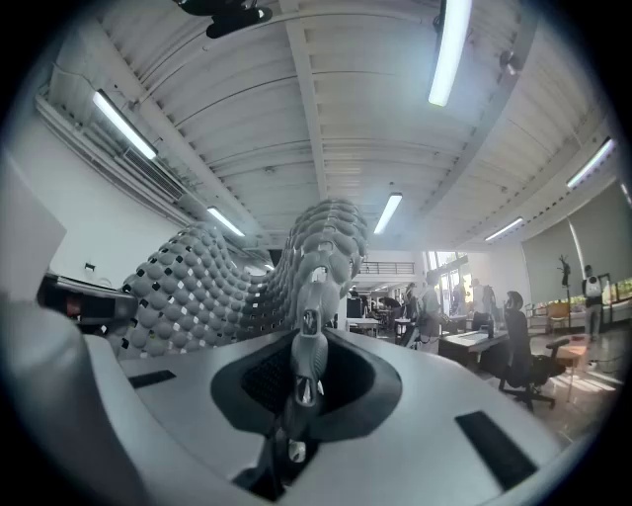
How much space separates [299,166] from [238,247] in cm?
345.5

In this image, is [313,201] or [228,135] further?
[313,201]

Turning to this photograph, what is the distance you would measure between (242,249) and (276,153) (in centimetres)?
353.5

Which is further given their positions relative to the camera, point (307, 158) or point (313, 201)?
point (313, 201)

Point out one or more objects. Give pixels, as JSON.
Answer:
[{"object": "mat", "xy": [321, 247]}]

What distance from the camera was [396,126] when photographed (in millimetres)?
1200

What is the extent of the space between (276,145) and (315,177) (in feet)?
2.387

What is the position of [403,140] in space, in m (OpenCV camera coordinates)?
(1.005, -1.294, 1.307)

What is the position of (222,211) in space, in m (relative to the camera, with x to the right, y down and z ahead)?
(-2.104, -0.969, 3.019)

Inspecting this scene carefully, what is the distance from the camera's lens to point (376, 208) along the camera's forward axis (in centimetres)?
243.4

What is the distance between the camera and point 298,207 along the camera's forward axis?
2901mm

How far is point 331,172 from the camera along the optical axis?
2011 mm

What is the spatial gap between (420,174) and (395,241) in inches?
72.09

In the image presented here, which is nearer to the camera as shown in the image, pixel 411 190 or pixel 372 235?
pixel 411 190

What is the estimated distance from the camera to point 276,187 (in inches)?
98.35

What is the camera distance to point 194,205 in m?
2.689

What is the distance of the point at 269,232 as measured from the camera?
4052mm

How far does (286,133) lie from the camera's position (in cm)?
156.0
